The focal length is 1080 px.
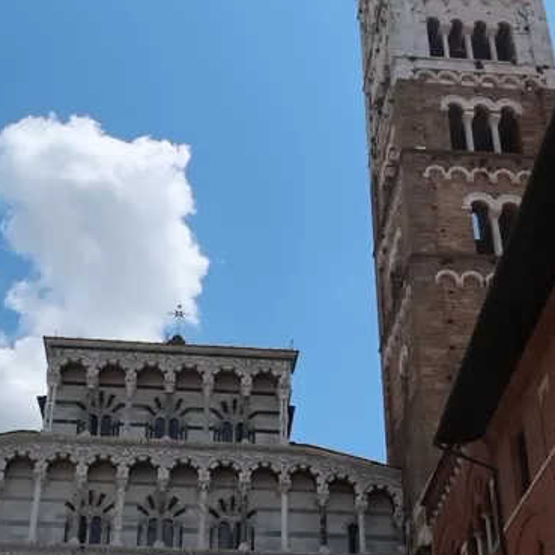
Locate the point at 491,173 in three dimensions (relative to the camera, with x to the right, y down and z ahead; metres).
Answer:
(6.54, -3.17, 33.39)

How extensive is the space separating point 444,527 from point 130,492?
345 inches

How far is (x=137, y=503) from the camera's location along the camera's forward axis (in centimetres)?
2825

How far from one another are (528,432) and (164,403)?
14.6m

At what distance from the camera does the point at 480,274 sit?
3071cm

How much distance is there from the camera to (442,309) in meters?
30.0

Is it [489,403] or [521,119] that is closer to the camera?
[489,403]

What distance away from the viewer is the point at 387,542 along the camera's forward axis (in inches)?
1116

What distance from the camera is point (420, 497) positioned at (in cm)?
2669

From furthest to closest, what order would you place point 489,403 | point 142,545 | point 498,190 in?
point 498,190 > point 142,545 > point 489,403

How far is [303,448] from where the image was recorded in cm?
2939

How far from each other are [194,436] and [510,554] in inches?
517

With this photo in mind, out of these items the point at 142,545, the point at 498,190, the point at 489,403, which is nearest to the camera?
the point at 489,403

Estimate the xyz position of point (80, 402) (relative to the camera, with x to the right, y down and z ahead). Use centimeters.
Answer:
(-550, 349, 2997)

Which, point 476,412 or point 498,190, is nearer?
point 476,412

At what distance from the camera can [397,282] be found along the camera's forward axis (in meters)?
32.7

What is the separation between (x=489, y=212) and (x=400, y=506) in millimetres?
9377

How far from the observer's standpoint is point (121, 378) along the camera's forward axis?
30453 mm

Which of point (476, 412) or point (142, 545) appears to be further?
point (142, 545)

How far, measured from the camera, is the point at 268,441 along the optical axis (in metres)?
29.9

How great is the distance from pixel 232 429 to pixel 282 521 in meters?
3.15

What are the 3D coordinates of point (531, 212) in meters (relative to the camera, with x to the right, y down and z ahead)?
(3.43, -0.87, 14.70)

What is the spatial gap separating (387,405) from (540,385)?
640 inches
